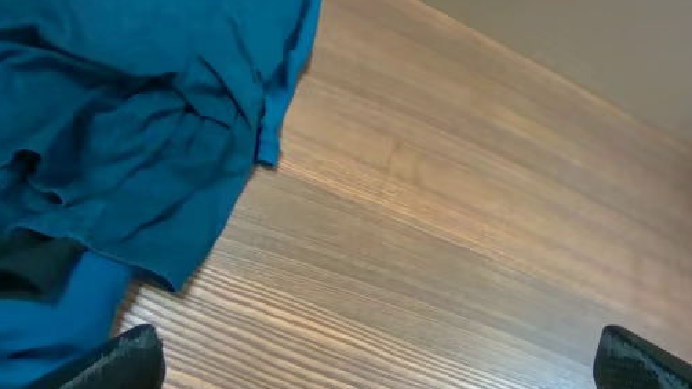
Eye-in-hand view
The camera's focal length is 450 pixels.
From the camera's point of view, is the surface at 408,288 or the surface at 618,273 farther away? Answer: The surface at 618,273 is further away.
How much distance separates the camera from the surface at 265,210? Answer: The camera is 44.0 centimeters from the surface at 265,210.
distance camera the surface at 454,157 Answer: 55.1 centimeters from the camera.
